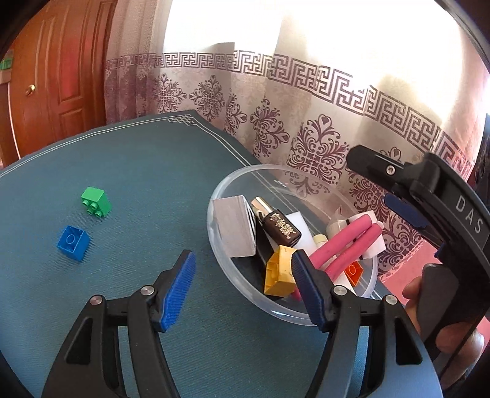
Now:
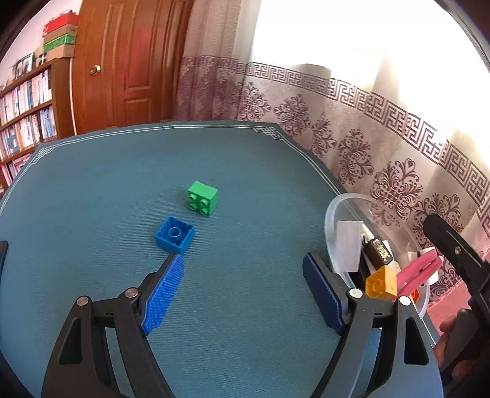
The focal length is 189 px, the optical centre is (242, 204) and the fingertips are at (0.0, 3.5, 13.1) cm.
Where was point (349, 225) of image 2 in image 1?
[229, 202]
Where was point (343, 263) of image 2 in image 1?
[226, 248]
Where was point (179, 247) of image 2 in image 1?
[73, 253]
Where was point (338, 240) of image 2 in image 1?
[218, 222]
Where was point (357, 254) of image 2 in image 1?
[248, 234]
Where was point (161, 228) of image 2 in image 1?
[61, 237]
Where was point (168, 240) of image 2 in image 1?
[65, 247]
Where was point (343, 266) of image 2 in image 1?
[226, 251]
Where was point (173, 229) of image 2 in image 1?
[69, 237]
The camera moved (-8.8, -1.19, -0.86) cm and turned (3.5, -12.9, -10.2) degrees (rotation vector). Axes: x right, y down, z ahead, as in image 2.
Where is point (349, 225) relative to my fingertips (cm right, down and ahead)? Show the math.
Same point in image 1: (229, 202)
Lens distortion: too large to triangulate
Depth by eye ≈ 17.4 cm
Right of the camera ≈ 11.3 cm
Down from the camera ≈ 2.2 cm
Offset = (right, down, depth) - fingertips = (11.3, 2.2, 17.4) - (0.0, 3.5, 13.1) = (11.3, -1.3, 4.3) cm
Between the fingers? no
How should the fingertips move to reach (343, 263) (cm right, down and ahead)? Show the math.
Same point in image 1: (226, 248)
Lens distortion: too large to triangulate
Depth by eye ≈ 17.6 cm
Right of the camera ≈ 11.0 cm
Down from the camera ≈ 6.4 cm
Offset = (right, down, depth) - fingertips = (11.0, 6.4, 17.6) - (0.0, 3.5, 13.1) = (11.0, 2.9, 4.5) cm
Between the fingers? no
